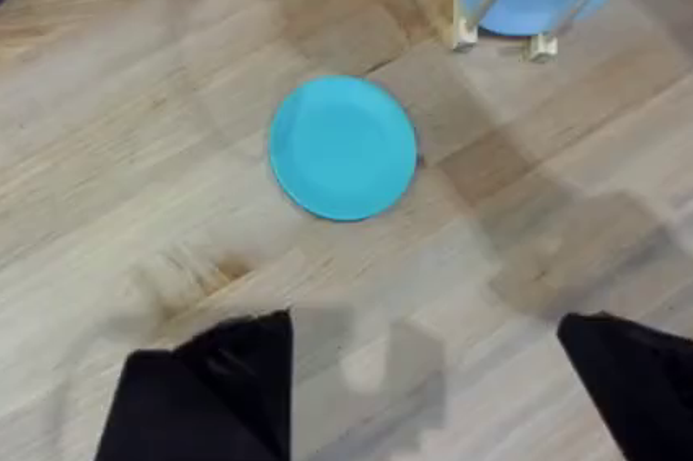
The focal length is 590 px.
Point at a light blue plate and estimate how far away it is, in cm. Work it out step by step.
Pixel: (341, 139)
Edge pixels: (269, 149), (414, 149)
Apparent size = 414 - 269 = 145 px
True size ≈ 11.3 cm
Distance from the camera = focal length * true size / apparent size = 590 * 11.3 / 145 = 46.0 cm
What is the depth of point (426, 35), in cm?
48.6
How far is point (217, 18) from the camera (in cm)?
46.7
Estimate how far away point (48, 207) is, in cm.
43.2
